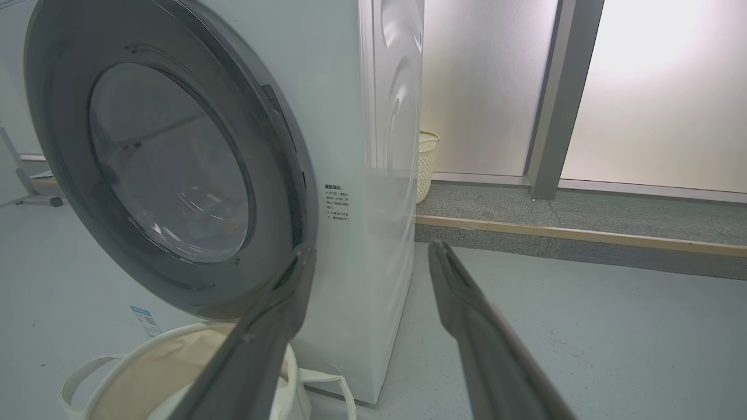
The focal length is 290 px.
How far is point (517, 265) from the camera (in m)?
0.94
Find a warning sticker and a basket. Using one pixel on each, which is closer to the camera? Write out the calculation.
Warning sticker: pixel (335, 196), depth: about 35.1 cm
Basket: pixel (429, 139), depth: about 97.9 cm
Comparison: 35.1 < 97.9
Closer to the camera: warning sticker
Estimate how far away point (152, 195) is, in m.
0.51
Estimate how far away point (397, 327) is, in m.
0.70
